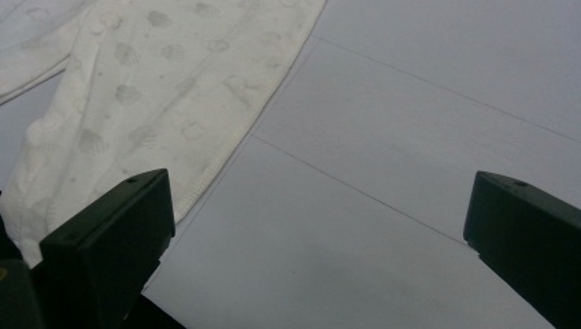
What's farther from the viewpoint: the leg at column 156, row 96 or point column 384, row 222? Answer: The leg at column 156, row 96.
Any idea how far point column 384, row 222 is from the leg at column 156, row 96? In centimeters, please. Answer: 16.6 cm.
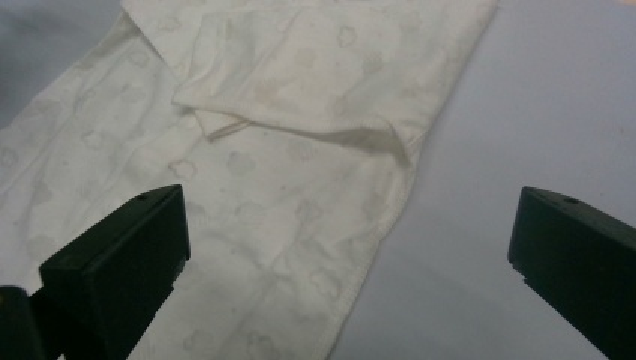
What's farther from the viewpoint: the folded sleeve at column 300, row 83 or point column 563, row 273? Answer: The folded sleeve at column 300, row 83.
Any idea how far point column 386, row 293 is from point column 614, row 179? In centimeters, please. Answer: 12.3 cm.
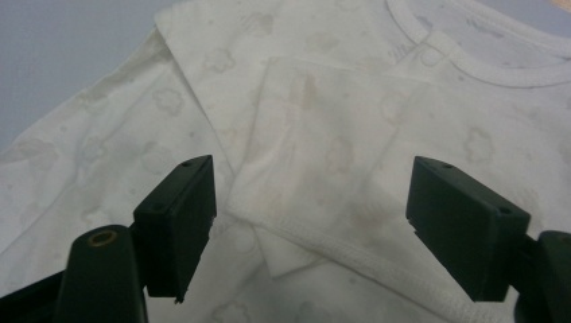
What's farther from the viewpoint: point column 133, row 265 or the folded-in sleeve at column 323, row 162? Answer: The folded-in sleeve at column 323, row 162.
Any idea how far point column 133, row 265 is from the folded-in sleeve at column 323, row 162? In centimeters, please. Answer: 9.3 cm.
